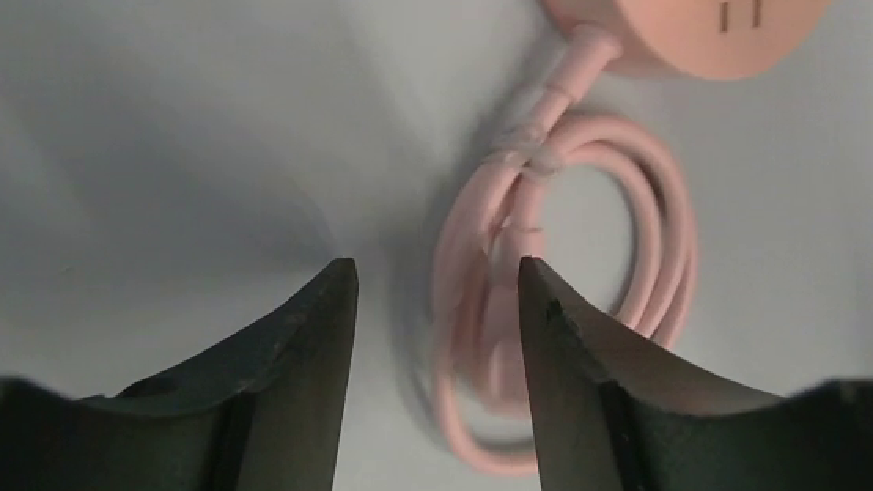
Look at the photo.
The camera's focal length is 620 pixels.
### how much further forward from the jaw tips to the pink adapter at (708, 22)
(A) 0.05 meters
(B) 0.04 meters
(A) 0.05 meters

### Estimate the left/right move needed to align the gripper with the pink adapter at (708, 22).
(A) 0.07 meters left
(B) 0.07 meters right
(B) 0.07 meters right

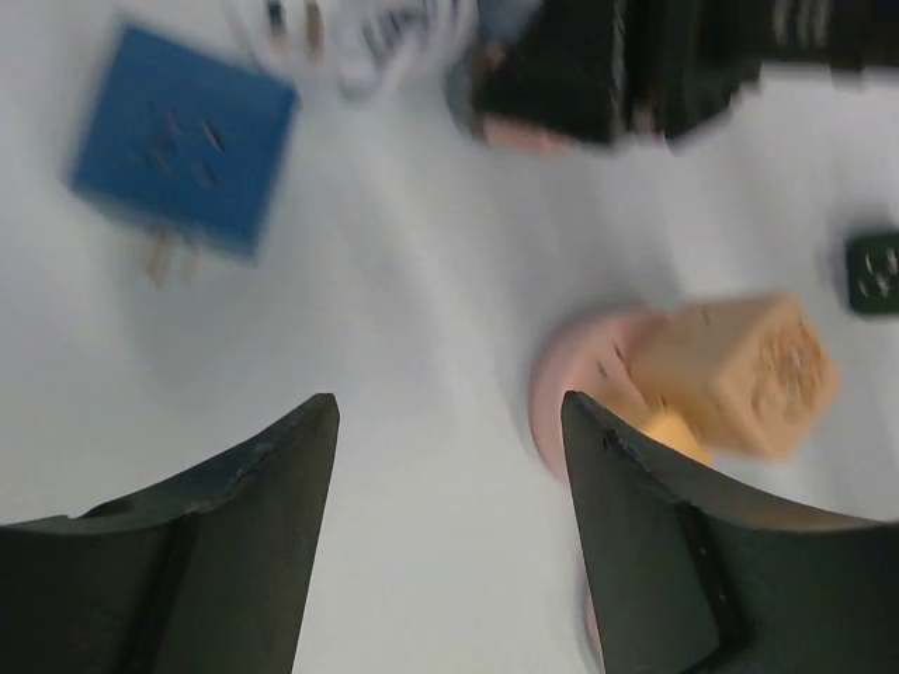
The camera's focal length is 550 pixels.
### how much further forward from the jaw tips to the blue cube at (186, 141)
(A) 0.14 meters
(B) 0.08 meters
(B) 0.08 meters

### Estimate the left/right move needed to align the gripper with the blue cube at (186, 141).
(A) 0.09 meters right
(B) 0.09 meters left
(B) 0.09 meters left

